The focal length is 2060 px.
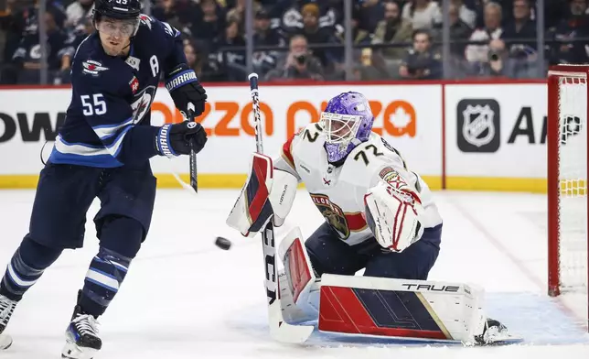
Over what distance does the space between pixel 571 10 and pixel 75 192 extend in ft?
28.2

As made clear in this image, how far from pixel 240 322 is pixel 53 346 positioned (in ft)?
2.97

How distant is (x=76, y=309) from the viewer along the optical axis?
635 cm

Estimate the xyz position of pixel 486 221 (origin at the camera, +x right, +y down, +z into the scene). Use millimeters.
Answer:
(1105, 240, 11891)

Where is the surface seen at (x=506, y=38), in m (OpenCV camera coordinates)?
(1.51, -1.00, 14.72)

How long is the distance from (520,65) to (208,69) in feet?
7.61

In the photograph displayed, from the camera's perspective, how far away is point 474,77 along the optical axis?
47.7 feet

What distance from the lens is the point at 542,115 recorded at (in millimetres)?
13891

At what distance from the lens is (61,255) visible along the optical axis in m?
10.0

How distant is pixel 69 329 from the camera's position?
248 inches

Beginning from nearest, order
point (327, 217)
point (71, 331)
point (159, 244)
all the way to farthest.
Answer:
1. point (71, 331)
2. point (327, 217)
3. point (159, 244)

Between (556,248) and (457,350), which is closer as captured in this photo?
(457,350)

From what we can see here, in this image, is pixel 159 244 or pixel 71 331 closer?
pixel 71 331

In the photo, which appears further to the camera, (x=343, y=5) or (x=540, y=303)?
(x=343, y=5)

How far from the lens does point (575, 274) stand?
8781 mm

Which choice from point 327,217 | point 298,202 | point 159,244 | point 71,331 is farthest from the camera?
point 298,202

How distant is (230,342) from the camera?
6.93 m

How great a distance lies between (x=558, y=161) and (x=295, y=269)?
1.43 metres

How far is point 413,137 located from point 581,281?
227 inches

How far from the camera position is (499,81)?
14023 mm

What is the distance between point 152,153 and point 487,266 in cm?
342

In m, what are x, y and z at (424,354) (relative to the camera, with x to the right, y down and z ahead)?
(0.41, 0.55, 6.51)

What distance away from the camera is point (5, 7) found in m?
15.6
